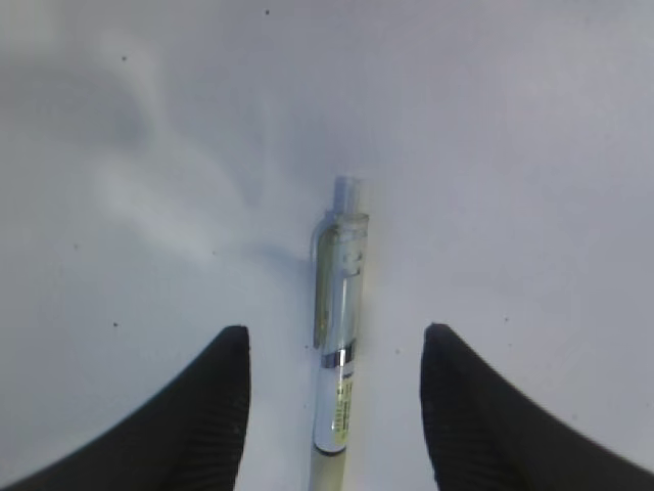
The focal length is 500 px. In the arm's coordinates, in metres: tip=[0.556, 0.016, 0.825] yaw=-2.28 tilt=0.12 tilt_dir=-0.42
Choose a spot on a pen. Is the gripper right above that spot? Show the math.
Pen: pixel (337, 296)
Spot straight below the gripper: (339, 294)
Gap right in the picture ~ 0.000 m
Gap up in the picture ~ -0.001 m
Picture right, in the arm's axes = (cos(yaw), sin(yaw)) = (cos(-2.28), sin(-2.28)) = (-0.651, -0.759)
Picture up, in the arm's axes = (-sin(yaw), cos(yaw)) = (0.759, -0.651)
Move = gap right * picture right + gap up * picture up = 0.000 * (-0.651, -0.759) + (-0.001) * (0.759, -0.651) = (-0.001, 0.001) m
Goal = tip + move = (0.556, 0.016) + (-0.001, 0.001) = (0.555, 0.017) m
Length of the move = sqrt((-0.001)**2 + 0.001**2) = 0.001 m
Lined up (within 0.02 m)? 0.001 < 0.02, so yes
